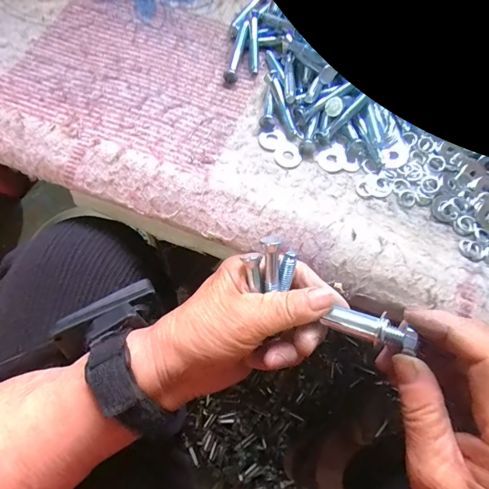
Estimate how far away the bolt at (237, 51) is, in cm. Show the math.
Opposite edges: (244, 20), (228, 84)
Actual span ≈ 5.8 cm
Apparent span = sqrt((244 - 228)^2 + (84 - 20)^2) = 66 px
Focal length ≈ 330 px
Distance from the camera = focal length * actual span / apparent span = 330 * 5.8 / 66 = 29.0 cm
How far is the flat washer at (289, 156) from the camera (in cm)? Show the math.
Opposite edges: (278, 146), (298, 165)
Actual span ≈ 2.3 cm
Apparent span = sqrt((298 - 278)^2 + (165 - 146)^2) = 28 px
Distance from the camera = focal length * actual span / apparent span = 330 * 2.3 / 28 = 27.1 cm
